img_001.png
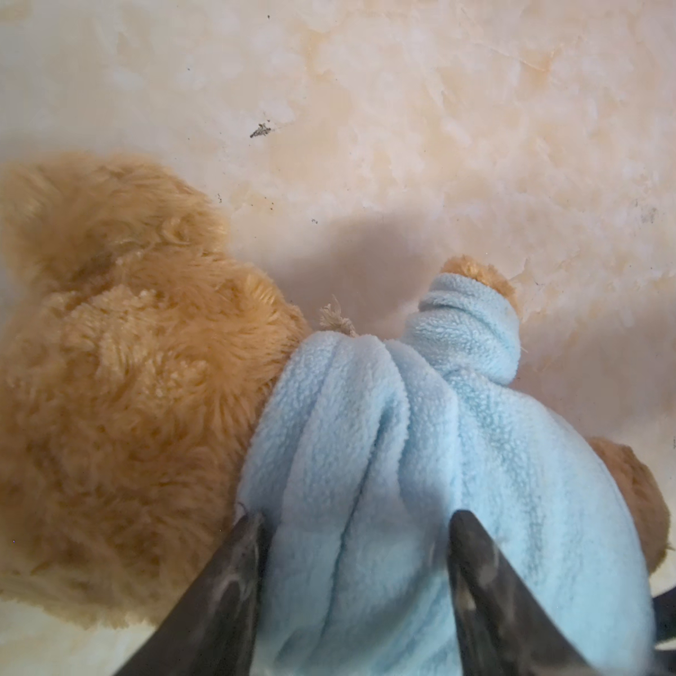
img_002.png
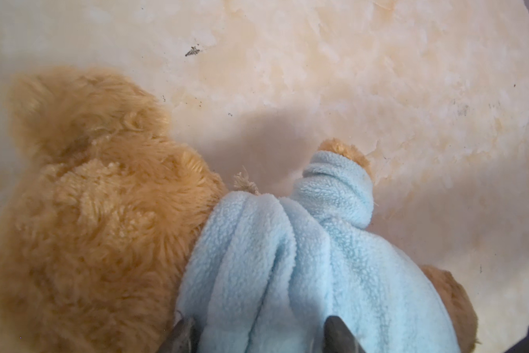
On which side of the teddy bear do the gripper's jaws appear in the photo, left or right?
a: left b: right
b
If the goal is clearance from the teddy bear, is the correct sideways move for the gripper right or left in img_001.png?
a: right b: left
a
